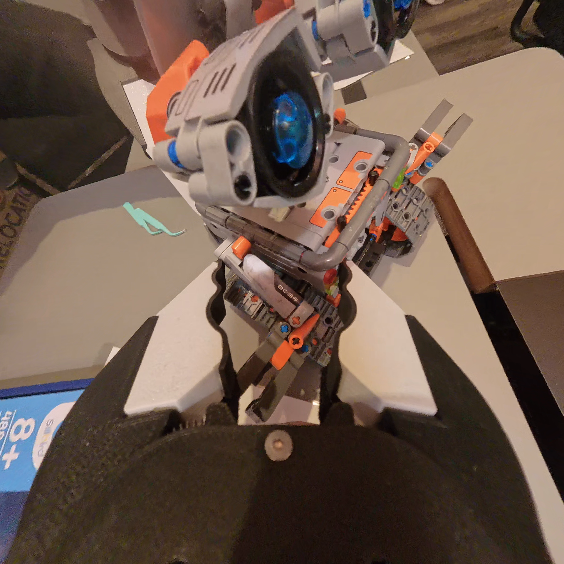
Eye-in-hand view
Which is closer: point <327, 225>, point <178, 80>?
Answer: point <178, 80>
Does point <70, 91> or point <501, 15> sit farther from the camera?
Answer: point <501, 15>
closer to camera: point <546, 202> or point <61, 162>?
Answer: point <546, 202>
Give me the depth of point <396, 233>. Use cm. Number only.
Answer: 19.9
